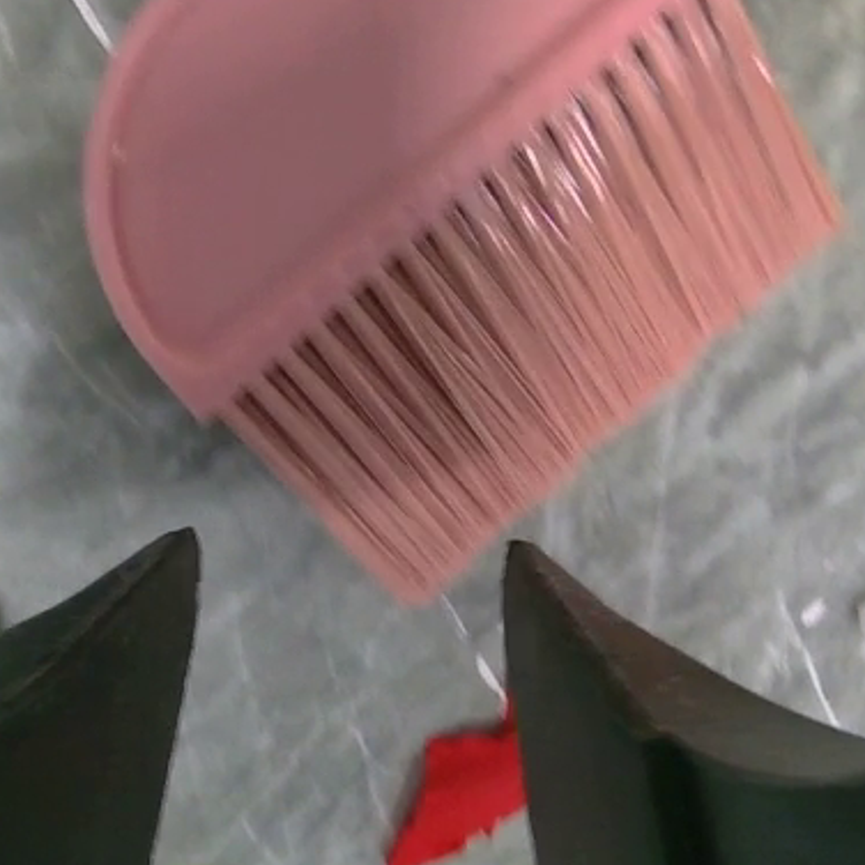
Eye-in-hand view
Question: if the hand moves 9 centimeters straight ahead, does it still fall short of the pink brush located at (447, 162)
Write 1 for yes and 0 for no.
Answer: 0

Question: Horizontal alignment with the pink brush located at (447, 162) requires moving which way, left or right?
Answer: Right

